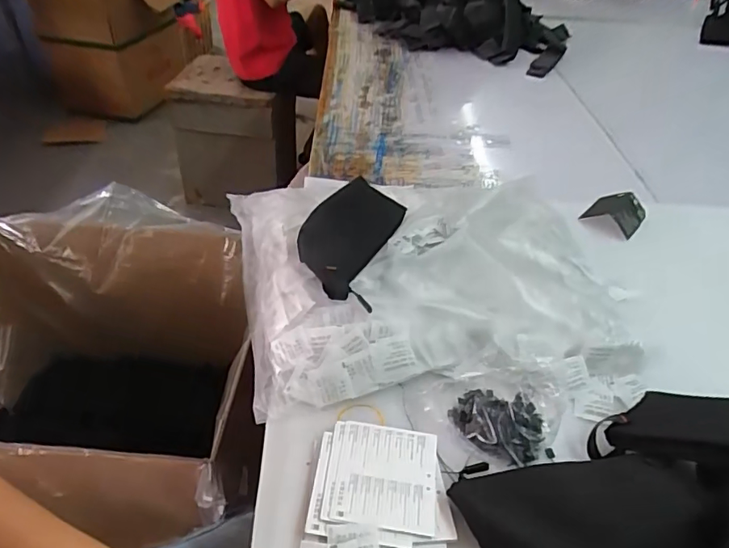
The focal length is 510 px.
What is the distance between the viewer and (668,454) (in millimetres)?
470

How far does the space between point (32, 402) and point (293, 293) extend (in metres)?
0.85

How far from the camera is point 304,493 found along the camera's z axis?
1.491 ft

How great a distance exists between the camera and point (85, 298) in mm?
1101

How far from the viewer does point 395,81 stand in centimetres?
139.1

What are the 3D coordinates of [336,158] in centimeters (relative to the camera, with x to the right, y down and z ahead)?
(-5.4, -21.6, 98.2)

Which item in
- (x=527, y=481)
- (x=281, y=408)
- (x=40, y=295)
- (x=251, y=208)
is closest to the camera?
(x=527, y=481)

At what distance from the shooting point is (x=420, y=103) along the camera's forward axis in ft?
4.07

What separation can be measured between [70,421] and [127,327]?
235 mm

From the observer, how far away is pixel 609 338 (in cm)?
57.9

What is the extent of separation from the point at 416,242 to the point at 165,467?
453 mm

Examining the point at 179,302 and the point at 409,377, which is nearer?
the point at 409,377

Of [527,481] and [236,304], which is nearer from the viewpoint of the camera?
[527,481]

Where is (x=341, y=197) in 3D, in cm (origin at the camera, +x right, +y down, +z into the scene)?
(-2.9, -9.5, 64.9)

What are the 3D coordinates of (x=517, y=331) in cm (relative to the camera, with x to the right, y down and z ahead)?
(17.6, 6.7, 59.4)

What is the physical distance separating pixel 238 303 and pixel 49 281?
408 millimetres

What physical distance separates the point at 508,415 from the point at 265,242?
0.36 metres

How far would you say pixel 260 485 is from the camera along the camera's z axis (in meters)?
0.46

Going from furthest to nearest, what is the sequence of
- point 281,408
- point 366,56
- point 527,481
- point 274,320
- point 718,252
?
point 366,56 → point 718,252 → point 274,320 → point 281,408 → point 527,481

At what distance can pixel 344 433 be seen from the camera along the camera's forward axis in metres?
0.49

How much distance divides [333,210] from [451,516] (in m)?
0.36

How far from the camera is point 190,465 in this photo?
651 mm

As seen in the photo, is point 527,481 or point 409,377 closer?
point 527,481
